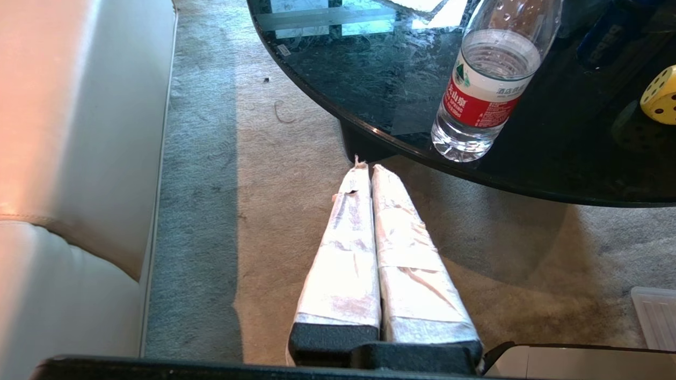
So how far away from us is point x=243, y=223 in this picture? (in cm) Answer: Somewhere near 82.6 cm.
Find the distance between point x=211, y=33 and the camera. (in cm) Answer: About 119.1 cm from the camera.
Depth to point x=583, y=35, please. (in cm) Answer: I'd estimate 50.5 cm.
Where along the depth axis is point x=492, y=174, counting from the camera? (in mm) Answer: Around 379 mm.
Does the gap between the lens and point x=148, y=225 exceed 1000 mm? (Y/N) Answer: N
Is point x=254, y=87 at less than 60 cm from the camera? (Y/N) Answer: N
